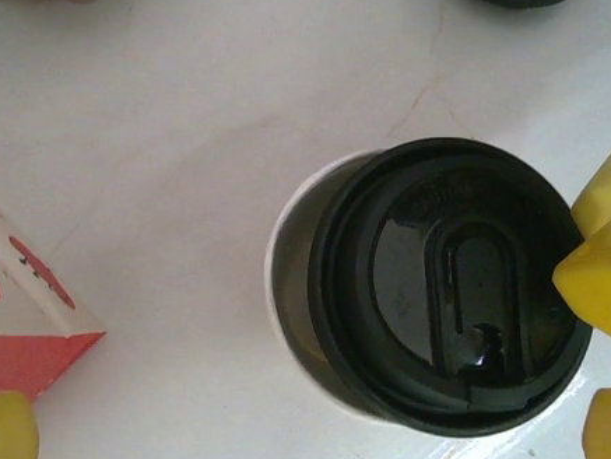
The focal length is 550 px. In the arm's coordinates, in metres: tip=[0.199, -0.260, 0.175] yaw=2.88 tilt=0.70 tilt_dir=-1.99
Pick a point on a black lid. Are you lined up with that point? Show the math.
Black lid: at (443, 321)
Going straight down, the gripper lands at: (262, 378)
Gap right in the picture ≈ 0.043 m
Gap up in the picture ≈ 0.020 m
Picture right, in the arm's axes = (cos(yaw), sin(yaw)) = (cos(2.88), sin(2.88)) = (-0.966, 0.259)
Picture up, in the arm's axes = (-sin(yaw), cos(yaw)) = (-0.259, -0.966)
Move = gap right × picture right + gap up × picture up = 0.043 × (-0.966, 0.259) + 0.020 × (-0.259, -0.966) = (-0.047, -0.008) m
Target = tip + move = (0.199, -0.260) + (-0.047, -0.008) = (0.152, -0.268) m
Distance to move = √((-0.047)² + (-0.008)²) = 0.048 m
Lined up (within 0.02 m)? 0.048 ≥ 0.02, so no
